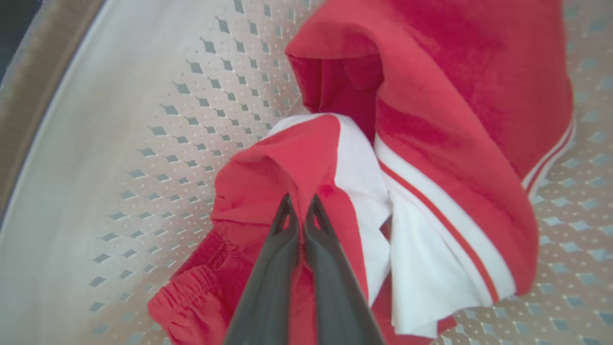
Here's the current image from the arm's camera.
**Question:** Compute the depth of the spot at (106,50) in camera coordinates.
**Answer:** The depth is 10.3 centimeters.

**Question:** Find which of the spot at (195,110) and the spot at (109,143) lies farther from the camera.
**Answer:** The spot at (195,110) is the more distant one.

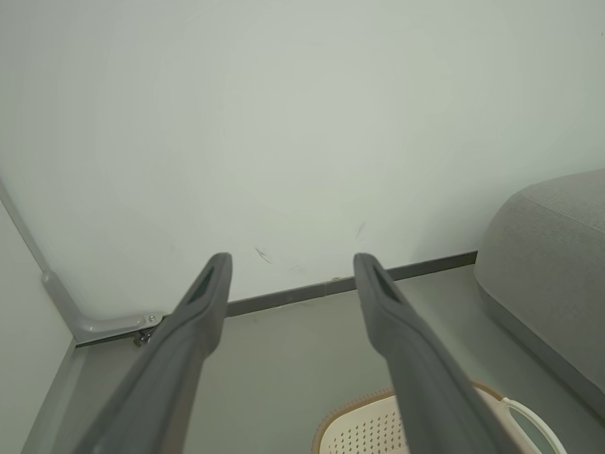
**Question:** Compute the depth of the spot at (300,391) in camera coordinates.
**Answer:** The depth is 65.3 centimeters.

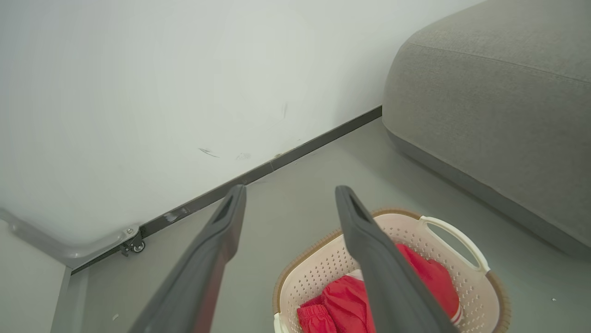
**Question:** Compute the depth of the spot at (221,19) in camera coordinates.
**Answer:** The depth is 51.5 centimeters.

